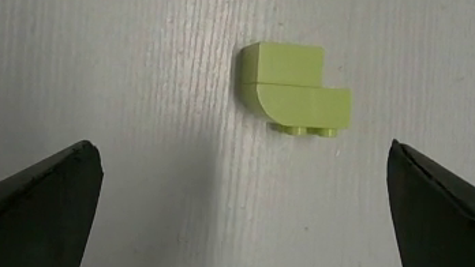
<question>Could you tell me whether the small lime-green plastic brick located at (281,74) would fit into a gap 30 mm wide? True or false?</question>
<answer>false</answer>
